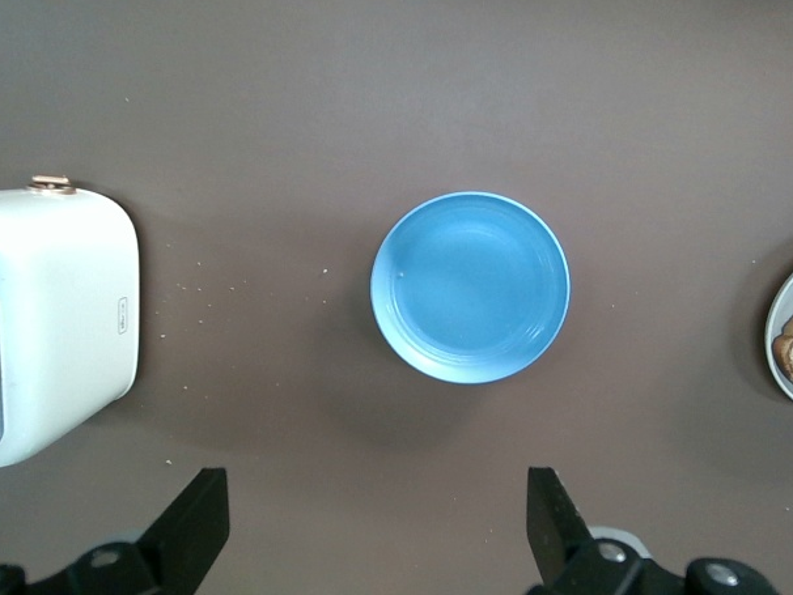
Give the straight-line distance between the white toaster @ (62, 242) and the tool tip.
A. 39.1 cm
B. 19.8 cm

A

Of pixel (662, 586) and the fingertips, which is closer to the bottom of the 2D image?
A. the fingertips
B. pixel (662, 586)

B

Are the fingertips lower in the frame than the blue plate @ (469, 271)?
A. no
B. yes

B

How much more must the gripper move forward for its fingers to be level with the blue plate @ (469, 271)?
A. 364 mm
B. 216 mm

A

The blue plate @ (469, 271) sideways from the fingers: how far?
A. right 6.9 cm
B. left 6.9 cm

A

